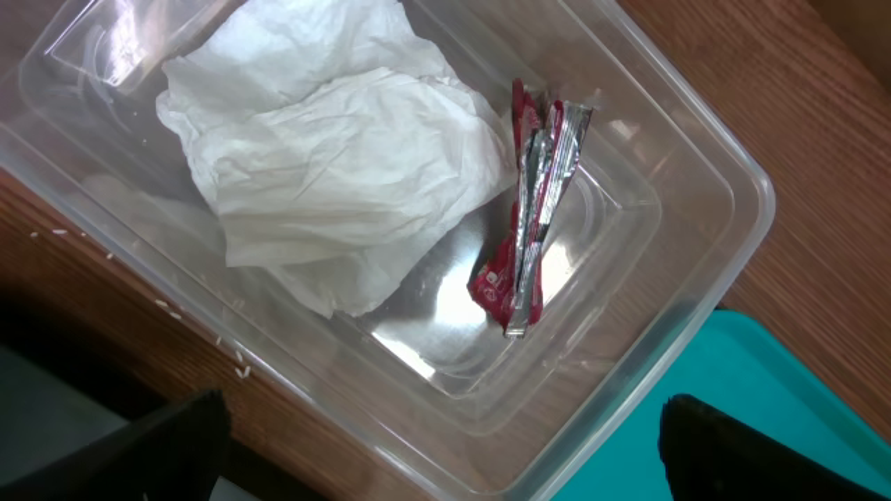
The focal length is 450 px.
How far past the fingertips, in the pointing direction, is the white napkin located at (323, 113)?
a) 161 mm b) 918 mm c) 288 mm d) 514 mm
a) 161 mm
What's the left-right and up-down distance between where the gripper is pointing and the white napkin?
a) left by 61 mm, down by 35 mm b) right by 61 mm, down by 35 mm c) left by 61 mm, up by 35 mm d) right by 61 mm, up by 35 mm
c) left by 61 mm, up by 35 mm
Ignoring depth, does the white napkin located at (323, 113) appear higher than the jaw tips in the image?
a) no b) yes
b) yes
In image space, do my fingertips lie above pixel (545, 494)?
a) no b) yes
b) yes
